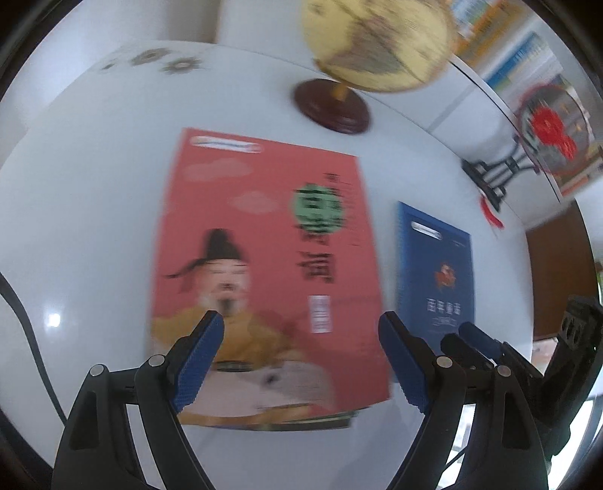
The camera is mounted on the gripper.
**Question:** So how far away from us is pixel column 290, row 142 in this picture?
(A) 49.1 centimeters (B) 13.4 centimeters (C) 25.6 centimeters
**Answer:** (C)

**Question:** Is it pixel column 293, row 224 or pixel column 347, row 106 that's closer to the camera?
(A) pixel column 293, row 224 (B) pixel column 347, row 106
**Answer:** (A)

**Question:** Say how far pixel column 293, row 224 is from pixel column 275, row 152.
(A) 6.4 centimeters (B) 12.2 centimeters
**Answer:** (A)

